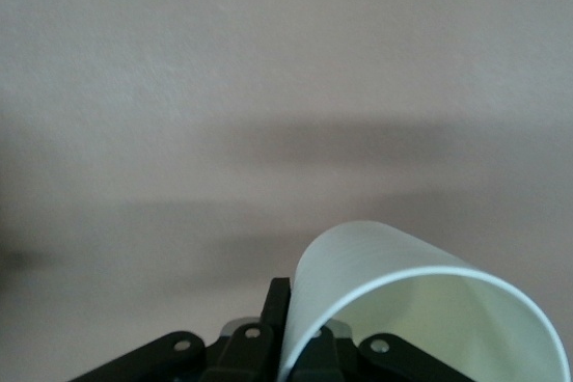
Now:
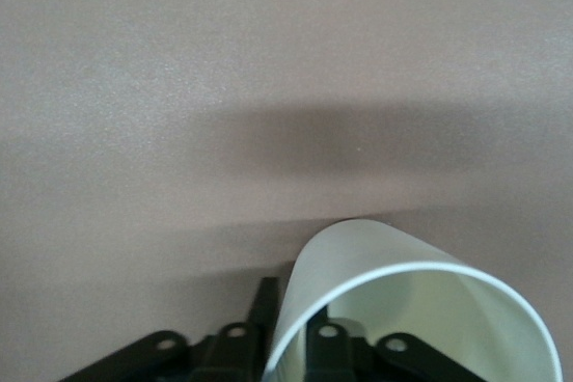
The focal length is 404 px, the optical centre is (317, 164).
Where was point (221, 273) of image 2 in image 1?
[221, 201]
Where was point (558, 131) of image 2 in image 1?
[452, 118]
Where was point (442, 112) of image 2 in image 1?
[374, 101]
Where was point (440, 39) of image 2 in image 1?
[375, 52]
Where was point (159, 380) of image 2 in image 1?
on the gripper
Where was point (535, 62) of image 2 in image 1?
[437, 71]
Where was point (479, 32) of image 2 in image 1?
[401, 49]
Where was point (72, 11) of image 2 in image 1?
[130, 18]
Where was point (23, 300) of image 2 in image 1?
[84, 212]
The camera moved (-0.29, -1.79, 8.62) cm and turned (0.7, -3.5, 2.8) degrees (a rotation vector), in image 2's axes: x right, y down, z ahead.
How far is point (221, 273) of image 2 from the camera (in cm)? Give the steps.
Same point in image 1: (221, 201)
Lens distortion: small
With the camera's turn undone = (221, 201) rotated by (-0.7, 3.5, -2.8) degrees = (249, 209)
Disparity in y = 209 - 273 = -64 px
Pixels from centre = 209 - 164 = 45 px
Depth = (focal length * move down - pixels from centre * move ahead) / disparity = (404 * (-1.79) - 45 * 8.62) / (-64) = (-723.16 - 387.9) / (-64) = -1111.06 / (-64) = 17.4 cm
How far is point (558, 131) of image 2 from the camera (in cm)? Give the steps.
Same point in image 1: (452, 118)
Lens distortion: small
With the camera's turn undone = (452, 118) rotated by (-0.7, 3.5, -2.8) degrees = (477, 115)
Disparity in x = 477 - 558 = -81 px
Pixels from centre = 477 - 317 = 160 px
Depth = (focal length * move right - pixels from centre * move ahead) / disparity = (404 * (-0.29) - 160 * 8.62) / (-81) = (-117.16 - 1379.2) / (-81) = -1496.36 / (-81) = 18.5 cm
